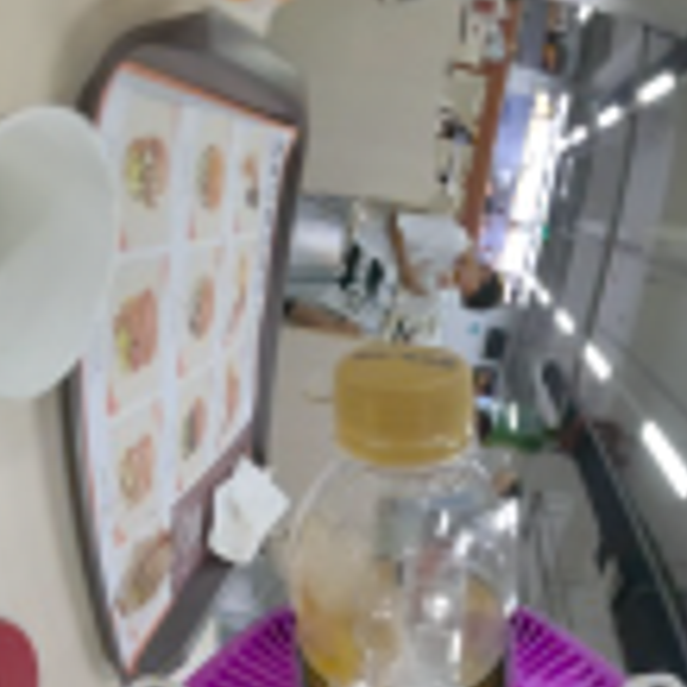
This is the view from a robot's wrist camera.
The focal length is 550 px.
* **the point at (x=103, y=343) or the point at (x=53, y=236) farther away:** the point at (x=103, y=343)
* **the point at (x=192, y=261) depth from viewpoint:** 1.1 feet
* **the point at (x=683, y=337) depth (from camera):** 15.2 feet
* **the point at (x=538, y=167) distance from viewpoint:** 22.9 feet
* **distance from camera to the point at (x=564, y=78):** 21.2 feet
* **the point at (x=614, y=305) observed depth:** 21.2 feet
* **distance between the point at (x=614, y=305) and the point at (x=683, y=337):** 6.2 feet
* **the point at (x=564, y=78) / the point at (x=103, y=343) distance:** 25.7 feet
